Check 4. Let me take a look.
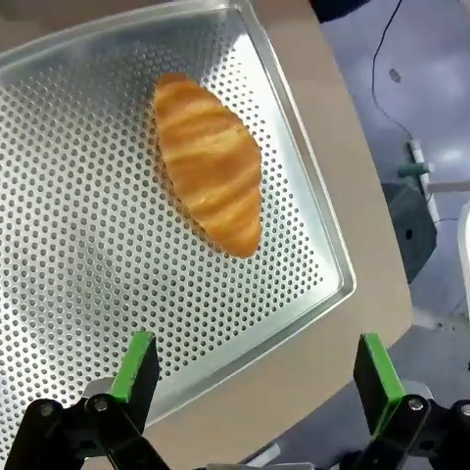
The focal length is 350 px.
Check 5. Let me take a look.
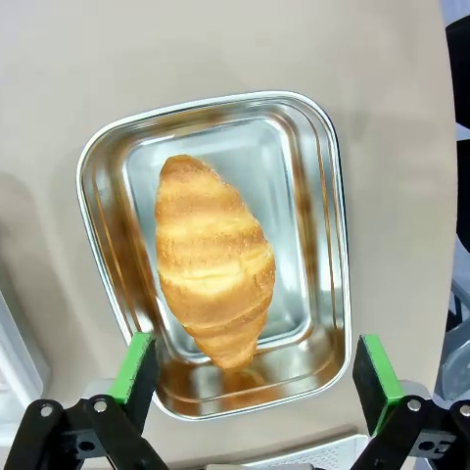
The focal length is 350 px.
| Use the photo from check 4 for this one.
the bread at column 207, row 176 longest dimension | 13.9 centimetres. |
